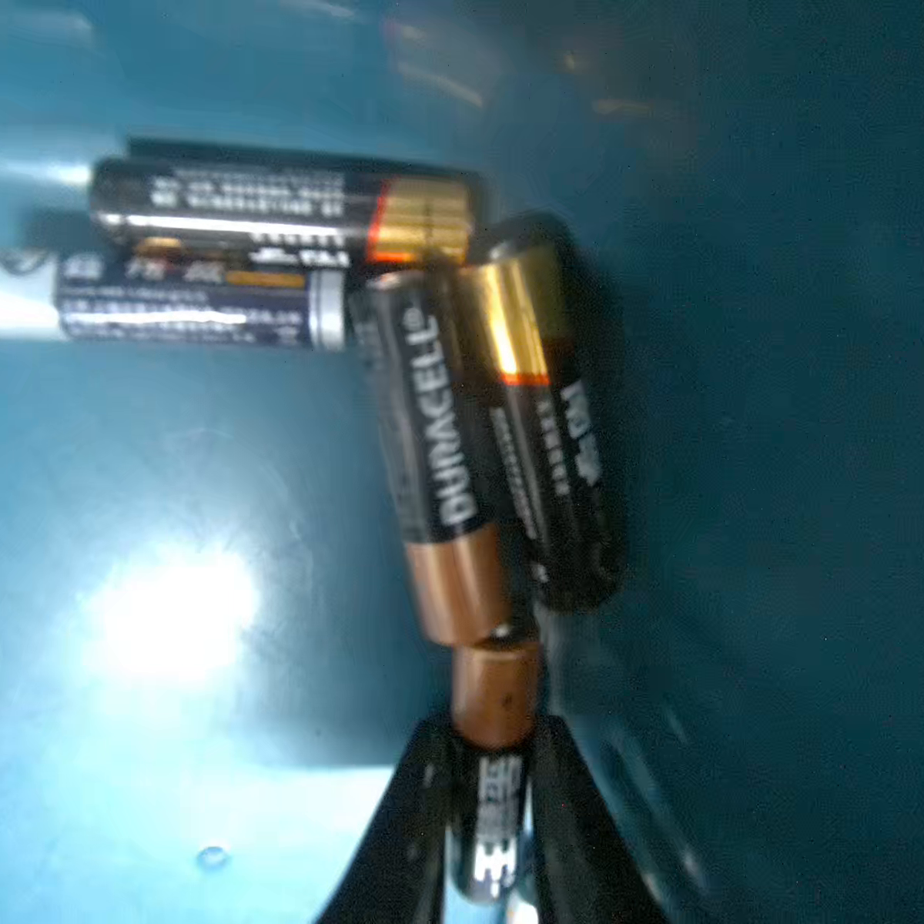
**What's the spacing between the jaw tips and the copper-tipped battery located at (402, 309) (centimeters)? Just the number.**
8

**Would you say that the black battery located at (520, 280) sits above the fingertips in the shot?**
yes

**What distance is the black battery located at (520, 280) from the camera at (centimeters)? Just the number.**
6

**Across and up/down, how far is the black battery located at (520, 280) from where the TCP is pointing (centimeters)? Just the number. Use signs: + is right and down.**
(1, -8)

